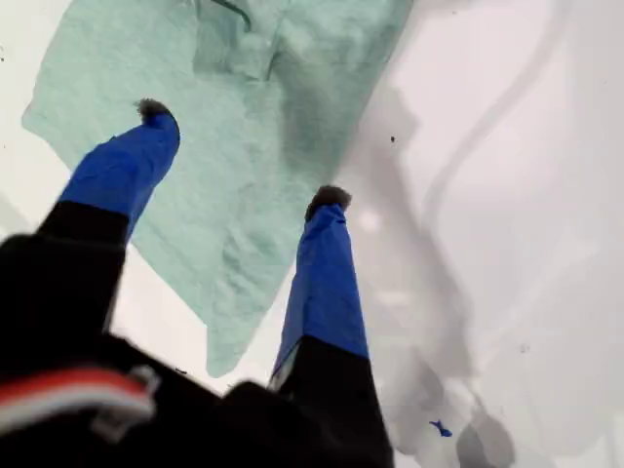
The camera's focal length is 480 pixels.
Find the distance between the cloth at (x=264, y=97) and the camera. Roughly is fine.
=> Approximately 27 cm.
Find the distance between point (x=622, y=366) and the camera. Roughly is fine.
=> Approximately 26 cm.
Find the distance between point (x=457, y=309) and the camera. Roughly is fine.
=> Approximately 28 cm.
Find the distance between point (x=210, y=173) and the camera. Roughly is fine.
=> Approximately 31 cm.
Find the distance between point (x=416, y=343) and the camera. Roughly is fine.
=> Approximately 30 cm.
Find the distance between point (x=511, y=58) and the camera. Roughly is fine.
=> Approximately 22 cm.
